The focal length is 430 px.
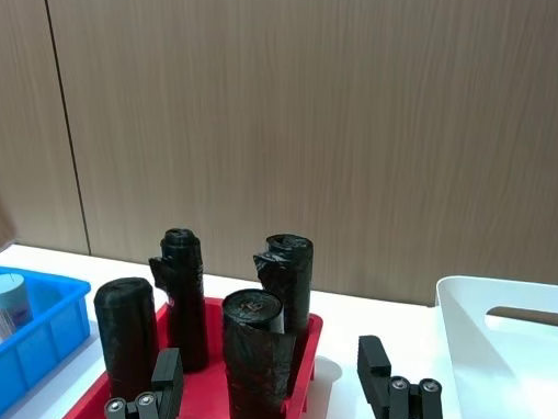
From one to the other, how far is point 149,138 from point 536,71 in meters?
0.505

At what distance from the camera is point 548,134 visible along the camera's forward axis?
50.4 cm

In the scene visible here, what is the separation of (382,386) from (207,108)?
1.720 ft

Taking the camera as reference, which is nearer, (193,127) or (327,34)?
(327,34)

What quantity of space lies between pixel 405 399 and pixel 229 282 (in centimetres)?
56.4

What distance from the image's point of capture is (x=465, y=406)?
0.437 m

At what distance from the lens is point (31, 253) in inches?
29.82

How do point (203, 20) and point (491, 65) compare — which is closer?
point (491, 65)

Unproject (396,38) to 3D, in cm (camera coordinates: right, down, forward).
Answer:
(13.7, -19.9, 51.4)

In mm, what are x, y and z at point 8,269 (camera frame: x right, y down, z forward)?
(-359, 79, 552)

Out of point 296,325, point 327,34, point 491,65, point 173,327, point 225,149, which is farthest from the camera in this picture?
point 225,149

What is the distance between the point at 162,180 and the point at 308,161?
0.762ft

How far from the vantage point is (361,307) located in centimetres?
61.3

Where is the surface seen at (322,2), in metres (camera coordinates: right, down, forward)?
(0.052, -0.247, 0.523)

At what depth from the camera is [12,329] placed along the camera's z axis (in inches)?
19.19

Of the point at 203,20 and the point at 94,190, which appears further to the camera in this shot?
the point at 94,190

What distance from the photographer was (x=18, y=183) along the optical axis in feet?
2.436

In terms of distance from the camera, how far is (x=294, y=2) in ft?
1.741

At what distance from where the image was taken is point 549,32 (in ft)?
1.551

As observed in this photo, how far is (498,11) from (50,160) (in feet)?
2.208

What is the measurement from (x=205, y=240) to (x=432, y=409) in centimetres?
57.7

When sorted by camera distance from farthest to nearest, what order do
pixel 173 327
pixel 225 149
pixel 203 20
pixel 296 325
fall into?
1. pixel 225 149
2. pixel 203 20
3. pixel 173 327
4. pixel 296 325

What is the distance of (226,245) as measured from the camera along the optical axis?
2.204 ft
